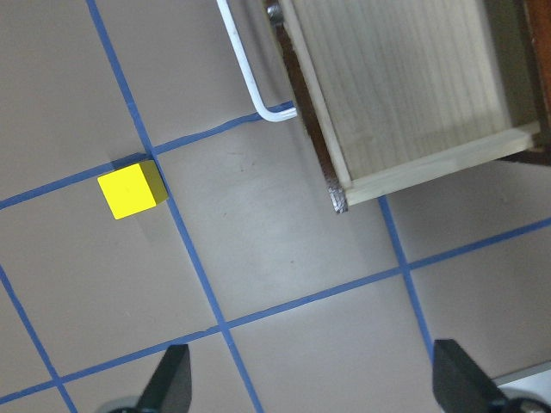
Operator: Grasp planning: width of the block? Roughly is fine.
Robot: 6 cm
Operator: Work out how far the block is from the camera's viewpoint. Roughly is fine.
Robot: 43 cm
